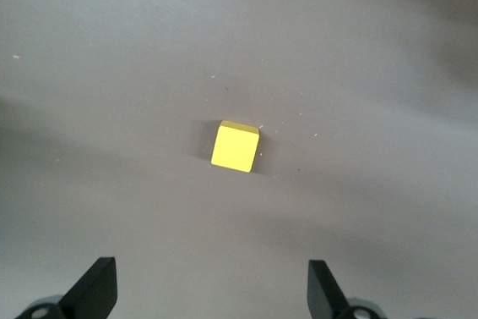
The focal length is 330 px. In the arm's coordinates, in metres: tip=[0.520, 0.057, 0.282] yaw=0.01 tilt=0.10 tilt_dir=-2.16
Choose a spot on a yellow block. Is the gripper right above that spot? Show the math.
Yellow block: at (236, 146)
Going straight down, the gripper lands at: (237, 158)
Gap right in the image: about -0.002 m
Gap up in the image: about 0.015 m
Image right, in the arm's axes = (cos(yaw), sin(yaw)) = (cos(0.01), sin(0.01)) = (1.000, 0.010)
Image up, in the arm's axes = (-sin(yaw), cos(yaw)) = (-0.010, 1.000)
Move = gap right * image right + gap up * image up = -0.002 * (1.000, 0.010) + 0.015 * (-0.010, 1.000) = (-0.002, 0.015) m
Goal = tip + move = (0.520, 0.057) + (-0.002, 0.015) = (0.518, 0.072) m
Distance to move = sqrt((-0.002)^2 + 0.015^2) = 0.015 m
Lined up (within 0.02 m)? 0.015 < 0.02, so yes
